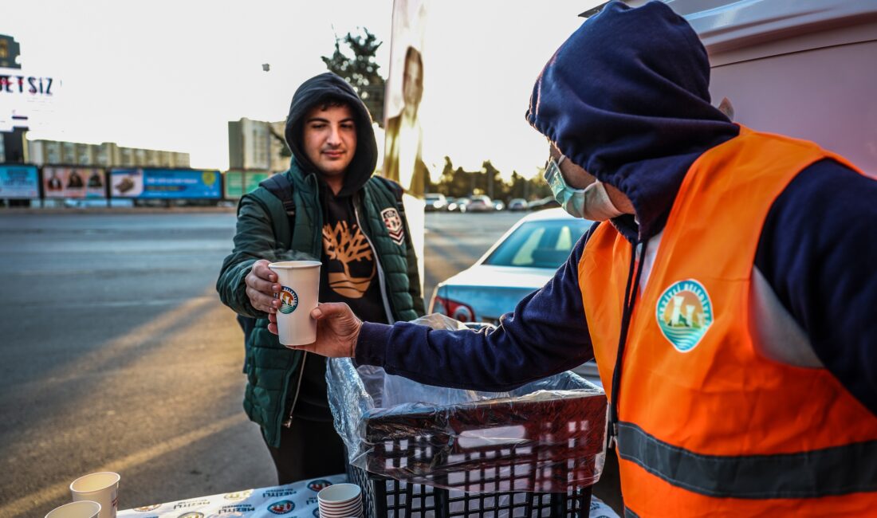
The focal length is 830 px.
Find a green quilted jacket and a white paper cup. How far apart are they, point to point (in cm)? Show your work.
Green quilted jacket: pixel (304, 245), depth ≈ 185.2 cm
White paper cup: pixel (297, 300), depth ≈ 130.6 cm
Gap in the image plane ≈ 12.6 cm
Depth gap = 185.2 − 130.6 = 54.6 cm
Straight-line distance = √(gap in the image plane² + depth gap²) = √(12.6² + 54.6²) = 56.0 cm
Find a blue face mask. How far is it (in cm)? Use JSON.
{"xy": [580, 198], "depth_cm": 116.1}
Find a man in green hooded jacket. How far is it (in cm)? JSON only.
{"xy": [347, 272], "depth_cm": 192.9}
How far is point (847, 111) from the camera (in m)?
1.483
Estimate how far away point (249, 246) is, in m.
1.757
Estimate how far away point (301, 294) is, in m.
1.304
